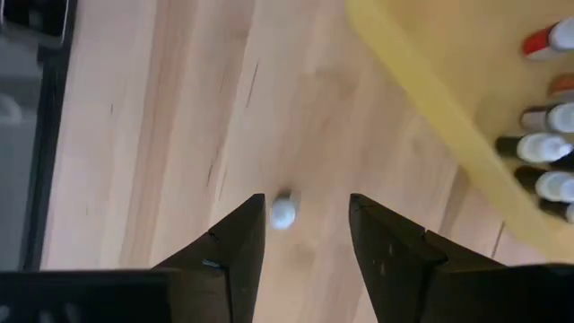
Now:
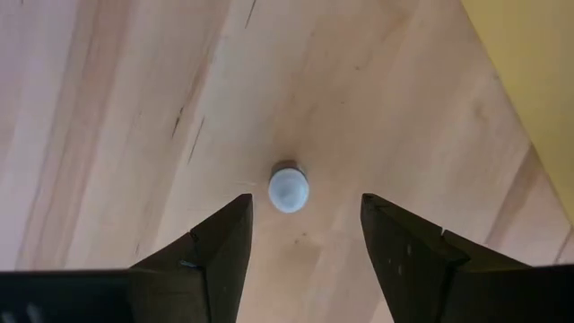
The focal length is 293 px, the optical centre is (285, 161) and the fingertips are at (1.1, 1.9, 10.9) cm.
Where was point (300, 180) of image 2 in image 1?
[288, 207]
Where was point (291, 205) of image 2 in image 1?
[284, 225]
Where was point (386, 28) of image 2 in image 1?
[343, 91]
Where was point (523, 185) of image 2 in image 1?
[458, 194]
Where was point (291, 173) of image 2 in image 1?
[284, 202]
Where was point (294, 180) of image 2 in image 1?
[286, 207]
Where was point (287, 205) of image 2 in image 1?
[281, 225]
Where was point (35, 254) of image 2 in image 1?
[129, 259]
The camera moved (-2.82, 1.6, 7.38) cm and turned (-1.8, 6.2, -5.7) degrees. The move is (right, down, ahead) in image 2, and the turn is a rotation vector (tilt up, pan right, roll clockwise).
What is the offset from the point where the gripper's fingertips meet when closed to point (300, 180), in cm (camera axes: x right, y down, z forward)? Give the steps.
Match in image 1: (288, 207)
Lens distortion: small
Without the rotation = (288, 207) rotated by (1.8, -6.2, 5.7) degrees = (252, 196)
Disparity in x = 252 − 300 = -48 px
Pixels from centre = 252 − 285 = -33 px
Depth = (focal length × move right − pixels from centre × move ahead) / disparity = (293 × (-2.82) − (-33) × 7.38) / (-48) = (-826.26 − (-243.54)) / (-48) = -582.72 / (-48) = 12.1 cm
Right of the camera = (x − centre x) × depth / focal length = (300 − 285) × 12.1 / 293 = 0.6 cm
Down from the camera = (y − centre y) × depth / focal length = (180 − 161) × 12.1 / 293 = 0.8 cm
Offset = (right, down, depth) − fingertips = (0.6, 0.8, 12.1) − (1.1, 1.9, 10.9) = (-0.5, -1.1, 1.2) cm
Between the fingers? maybe
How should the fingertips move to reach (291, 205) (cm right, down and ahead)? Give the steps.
Match in image 1: (284, 225)
Lens distortion: small
Without the rotation = (284, 225) rotated by (1.8, -6.2, 5.7) degrees = (246, 214)
Disparity in x = 246 − 291 = -45 px
Pixels from centre = 246 − 285 = -39 px
Depth = (focal length × move right − pixels from centre × move ahead) / disparity = (293 × (-2.82) − (-39) × 7.38) / (-45) = (-826.26 − (-287.82)) / (-45) = -538.44 / (-45) = 12.0 cm
Right of the camera = (x − centre x) × depth / focal length = (291 − 285) × 12.0 / 293 = 0.2 cm
Down from the camera = (y − centre y) × depth / focal length = (205 − 161) × 12.0 / 293 = 1.8 cm
Offset = (right, down, depth) − fingertips = (0.2, 1.8, 12.0) − (1.1, 1.9, 10.9) = (-0.9, -0.1, 1.1) cm
Between the fingers? maybe
